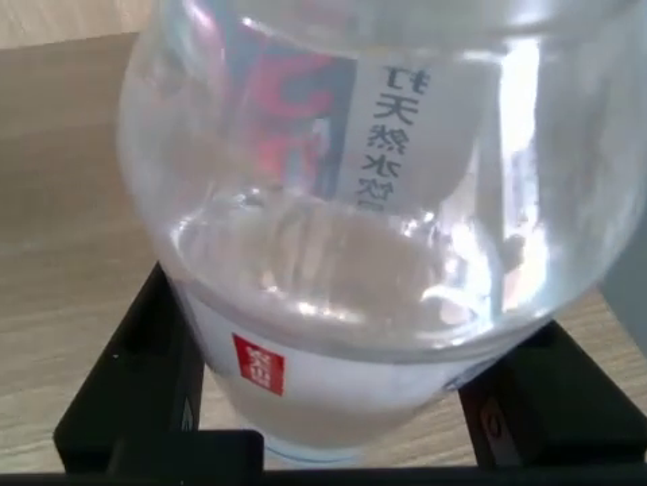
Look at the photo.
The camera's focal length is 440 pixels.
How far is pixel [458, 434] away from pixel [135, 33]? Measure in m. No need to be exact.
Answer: 0.41 metres
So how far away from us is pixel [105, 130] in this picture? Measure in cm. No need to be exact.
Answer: 32 centimetres
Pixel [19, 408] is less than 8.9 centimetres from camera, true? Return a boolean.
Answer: false
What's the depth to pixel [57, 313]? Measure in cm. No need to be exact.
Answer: 24 centimetres
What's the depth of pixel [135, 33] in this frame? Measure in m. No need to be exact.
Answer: 0.38 metres
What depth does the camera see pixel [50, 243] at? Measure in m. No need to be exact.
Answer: 0.26 metres
